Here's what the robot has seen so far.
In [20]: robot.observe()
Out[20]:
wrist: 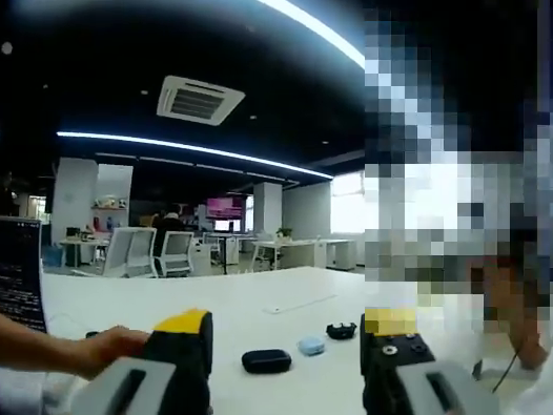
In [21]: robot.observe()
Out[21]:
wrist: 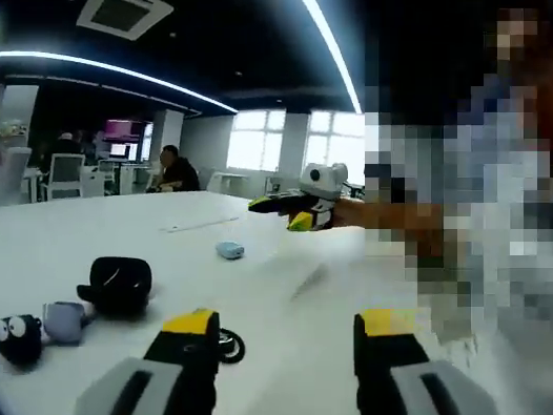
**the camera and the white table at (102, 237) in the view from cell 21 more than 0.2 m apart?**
yes

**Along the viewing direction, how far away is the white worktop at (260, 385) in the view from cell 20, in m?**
Maybe 0.29 m.

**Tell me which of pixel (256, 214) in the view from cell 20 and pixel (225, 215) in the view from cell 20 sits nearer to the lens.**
The closer one is pixel (225, 215) in the view from cell 20.

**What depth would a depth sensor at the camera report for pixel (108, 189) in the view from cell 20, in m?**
Pixel (108, 189) in the view from cell 20 sits about 3.01 m away.

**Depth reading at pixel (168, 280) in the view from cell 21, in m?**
Pixel (168, 280) in the view from cell 21 sits about 0.29 m away.

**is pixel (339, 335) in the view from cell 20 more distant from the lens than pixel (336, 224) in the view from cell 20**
no

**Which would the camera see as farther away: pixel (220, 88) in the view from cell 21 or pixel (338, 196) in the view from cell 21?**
pixel (220, 88) in the view from cell 21

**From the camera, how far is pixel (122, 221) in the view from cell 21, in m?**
Maybe 0.51 m.

